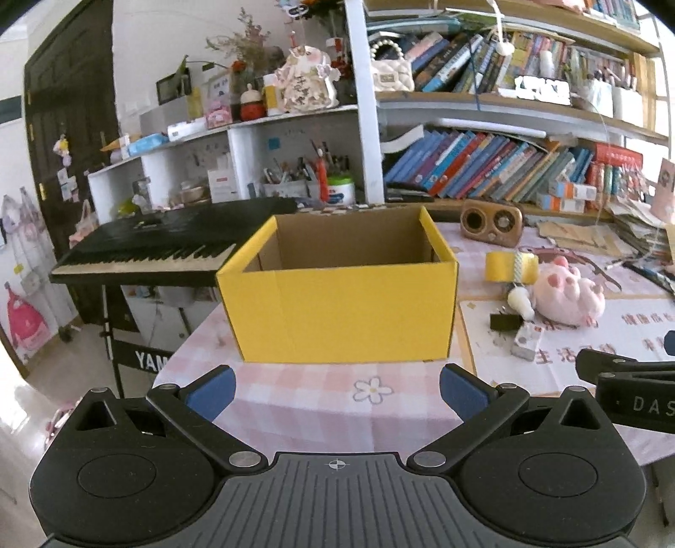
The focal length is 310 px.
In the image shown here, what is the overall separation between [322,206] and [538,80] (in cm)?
67.8

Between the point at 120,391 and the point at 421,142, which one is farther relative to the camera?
the point at 120,391

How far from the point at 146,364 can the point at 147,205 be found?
1.992 feet

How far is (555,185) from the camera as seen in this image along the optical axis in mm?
651

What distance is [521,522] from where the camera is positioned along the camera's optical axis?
0.121 feet

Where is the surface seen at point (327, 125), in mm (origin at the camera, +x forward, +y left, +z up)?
(942, 38, 548)

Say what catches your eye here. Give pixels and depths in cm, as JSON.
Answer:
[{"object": "black keyboard", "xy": [169, 249], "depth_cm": 72.3}, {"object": "yellow cardboard box", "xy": [342, 312], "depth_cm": 30.5}, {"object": "pink plush pig", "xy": [568, 293], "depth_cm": 31.7}, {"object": "yellow tape roll", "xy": [511, 266], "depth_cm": 38.2}]

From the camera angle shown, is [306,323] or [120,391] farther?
[120,391]

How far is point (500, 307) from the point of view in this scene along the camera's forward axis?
0.399m

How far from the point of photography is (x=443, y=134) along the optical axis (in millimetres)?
715

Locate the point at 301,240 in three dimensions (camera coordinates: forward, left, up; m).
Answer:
(0.490, 0.059, 0.081)

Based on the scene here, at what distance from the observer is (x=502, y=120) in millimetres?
711

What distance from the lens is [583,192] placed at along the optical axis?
62.9 centimetres

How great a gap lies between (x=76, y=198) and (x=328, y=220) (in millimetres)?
1816

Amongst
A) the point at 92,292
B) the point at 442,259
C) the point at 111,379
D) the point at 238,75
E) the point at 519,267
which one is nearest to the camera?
the point at 442,259

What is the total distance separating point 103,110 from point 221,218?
115.7cm

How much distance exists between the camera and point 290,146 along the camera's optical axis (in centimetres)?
100.4

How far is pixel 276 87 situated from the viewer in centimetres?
69.8
